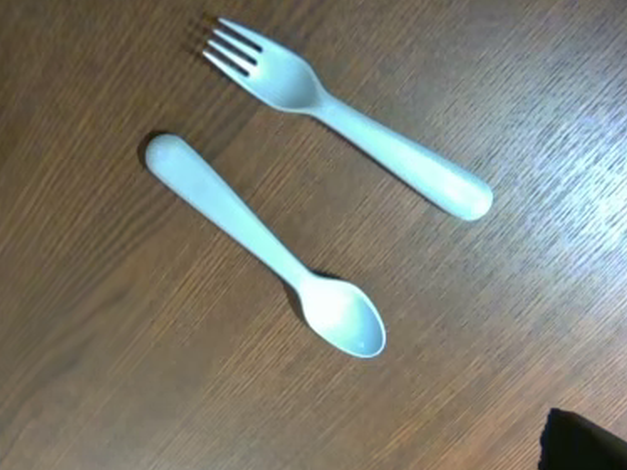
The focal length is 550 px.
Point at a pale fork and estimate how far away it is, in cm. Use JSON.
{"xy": [253, 61], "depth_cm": 25.0}
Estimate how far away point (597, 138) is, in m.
0.269
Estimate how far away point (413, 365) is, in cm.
31.3
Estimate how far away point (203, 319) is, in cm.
30.0
